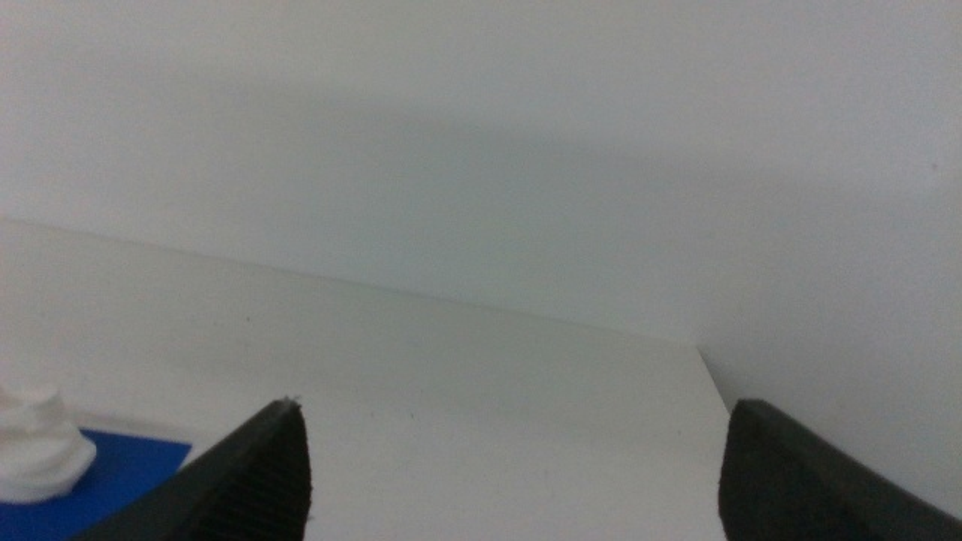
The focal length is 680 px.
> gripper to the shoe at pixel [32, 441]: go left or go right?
I'd say left.
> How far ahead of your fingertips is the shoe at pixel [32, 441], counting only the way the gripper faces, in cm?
Something like 19.1 centimeters.
